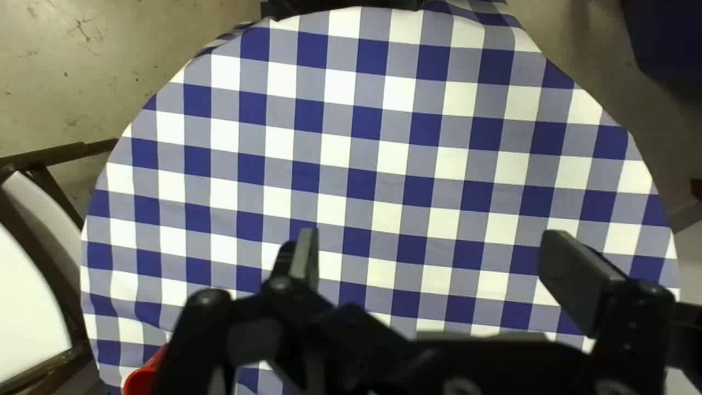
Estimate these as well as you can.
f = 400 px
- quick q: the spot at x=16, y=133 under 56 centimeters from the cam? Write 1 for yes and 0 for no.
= 0
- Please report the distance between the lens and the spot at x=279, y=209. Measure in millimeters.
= 589
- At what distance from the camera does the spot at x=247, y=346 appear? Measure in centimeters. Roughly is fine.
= 11
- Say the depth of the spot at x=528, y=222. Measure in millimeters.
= 562
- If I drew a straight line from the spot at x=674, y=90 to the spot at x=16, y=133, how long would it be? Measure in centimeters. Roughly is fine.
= 209
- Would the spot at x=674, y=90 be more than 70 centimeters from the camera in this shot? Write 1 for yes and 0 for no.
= 1
